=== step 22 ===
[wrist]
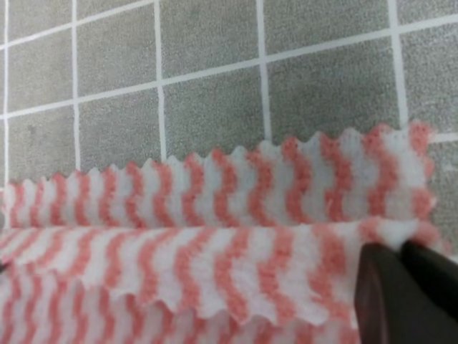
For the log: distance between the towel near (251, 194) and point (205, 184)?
Roughly 20 mm in a straight line.

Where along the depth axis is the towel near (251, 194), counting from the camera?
It's 165 mm away.

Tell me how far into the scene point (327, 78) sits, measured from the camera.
157 mm or so.

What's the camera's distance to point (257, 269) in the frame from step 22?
Roughly 133 mm from the viewpoint.

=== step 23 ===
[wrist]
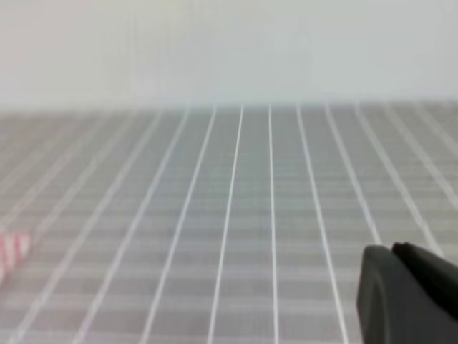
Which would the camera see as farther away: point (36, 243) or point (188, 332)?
Point (36, 243) is the more distant one.

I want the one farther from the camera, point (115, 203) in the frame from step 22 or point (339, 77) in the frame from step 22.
Point (115, 203) in the frame from step 22 sits farther back.

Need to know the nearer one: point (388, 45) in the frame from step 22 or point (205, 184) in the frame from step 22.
The nearer one is point (388, 45) in the frame from step 22.

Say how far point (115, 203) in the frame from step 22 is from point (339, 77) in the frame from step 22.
I'd say 106 mm.

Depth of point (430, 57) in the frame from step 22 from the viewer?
Roughly 143 mm from the viewpoint.

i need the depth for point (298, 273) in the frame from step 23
Maybe 363 mm.

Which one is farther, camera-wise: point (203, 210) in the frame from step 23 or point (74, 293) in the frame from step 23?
Point (203, 210) in the frame from step 23 is further.

